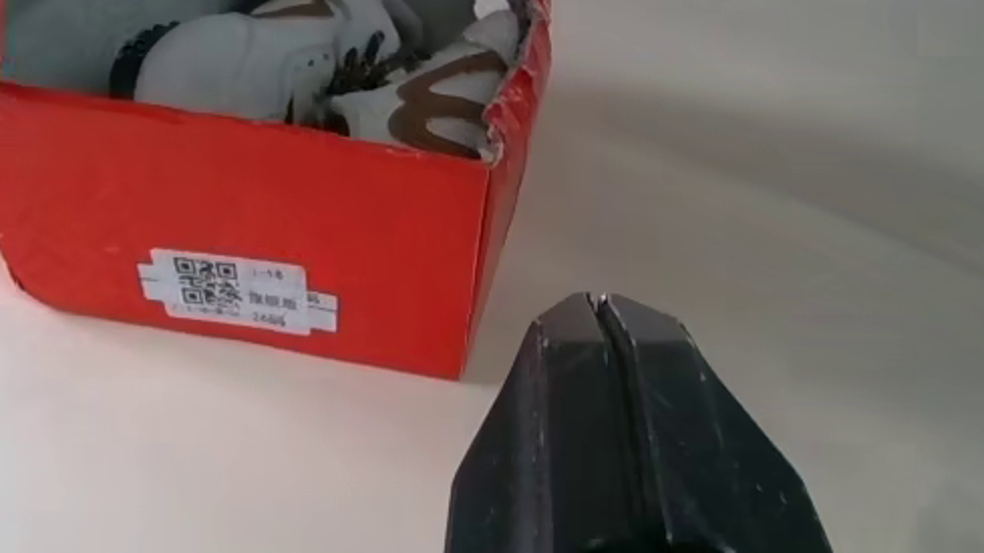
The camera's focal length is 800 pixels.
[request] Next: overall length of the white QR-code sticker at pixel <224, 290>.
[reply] Best guess, 6.3 centimeters.
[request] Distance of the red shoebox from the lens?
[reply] Roughly 22.8 centimeters.
